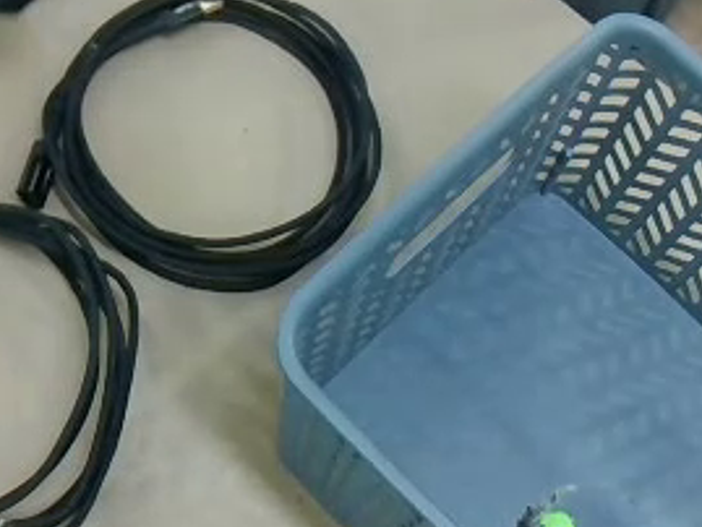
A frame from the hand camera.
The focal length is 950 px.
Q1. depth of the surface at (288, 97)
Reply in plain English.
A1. Somewhere near 48.4 cm.

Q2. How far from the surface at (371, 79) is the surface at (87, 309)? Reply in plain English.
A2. It's about 19.9 cm.

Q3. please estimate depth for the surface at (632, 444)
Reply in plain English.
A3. 43.2 cm.

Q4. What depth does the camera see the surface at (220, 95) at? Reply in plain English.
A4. Looks like 47.9 cm.

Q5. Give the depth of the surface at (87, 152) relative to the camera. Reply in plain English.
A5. It's about 44.0 cm away.

